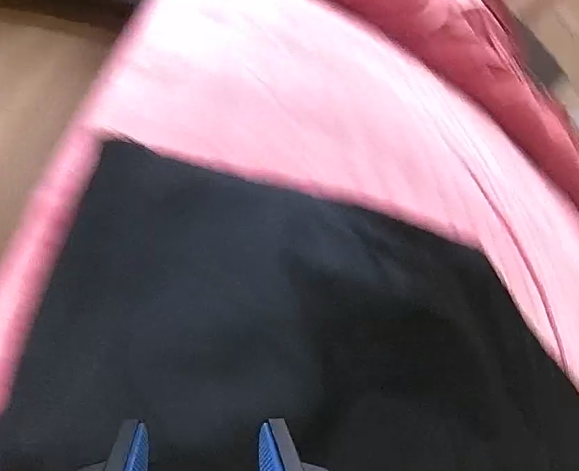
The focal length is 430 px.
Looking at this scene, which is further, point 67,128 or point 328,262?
point 67,128

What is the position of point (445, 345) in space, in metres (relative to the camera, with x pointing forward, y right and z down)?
(0.300, 0.119, 0.076)

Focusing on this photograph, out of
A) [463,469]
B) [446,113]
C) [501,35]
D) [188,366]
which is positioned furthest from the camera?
[501,35]

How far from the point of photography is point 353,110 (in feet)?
1.702

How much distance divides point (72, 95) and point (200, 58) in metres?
0.756

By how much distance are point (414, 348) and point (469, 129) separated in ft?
2.466

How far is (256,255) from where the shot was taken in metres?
0.239

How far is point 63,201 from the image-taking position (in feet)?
0.719

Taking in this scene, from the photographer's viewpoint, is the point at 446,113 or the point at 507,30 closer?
the point at 446,113

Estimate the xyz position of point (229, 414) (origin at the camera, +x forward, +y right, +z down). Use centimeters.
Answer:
(17.3, -2.4, 7.7)

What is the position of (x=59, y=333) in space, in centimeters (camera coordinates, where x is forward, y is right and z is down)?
(16.1, -9.8, 4.0)

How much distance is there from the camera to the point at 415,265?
30.7 cm

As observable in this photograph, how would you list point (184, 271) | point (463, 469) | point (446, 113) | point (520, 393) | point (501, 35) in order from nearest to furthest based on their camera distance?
point (184, 271) → point (463, 469) → point (520, 393) → point (446, 113) → point (501, 35)

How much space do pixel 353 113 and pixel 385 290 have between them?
0.300m

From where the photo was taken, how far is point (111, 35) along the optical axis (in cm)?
127.1

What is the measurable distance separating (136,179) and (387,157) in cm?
31.8

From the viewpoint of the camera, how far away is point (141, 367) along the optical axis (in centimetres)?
16.8

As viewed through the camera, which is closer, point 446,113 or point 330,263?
point 330,263

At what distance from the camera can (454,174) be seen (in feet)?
1.924

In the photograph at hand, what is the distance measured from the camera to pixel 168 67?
0.391 m

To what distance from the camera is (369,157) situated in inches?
17.70

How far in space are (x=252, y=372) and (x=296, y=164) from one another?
0.215 m

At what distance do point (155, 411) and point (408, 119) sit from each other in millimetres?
581
